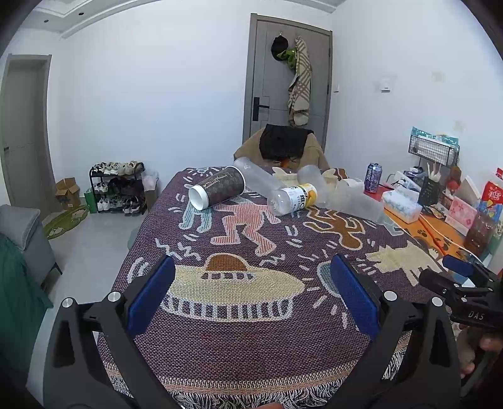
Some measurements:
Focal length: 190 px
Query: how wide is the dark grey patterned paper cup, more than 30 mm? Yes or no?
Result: Yes.
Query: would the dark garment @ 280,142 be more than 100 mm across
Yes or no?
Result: Yes.
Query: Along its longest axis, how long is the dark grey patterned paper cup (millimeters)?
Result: 152
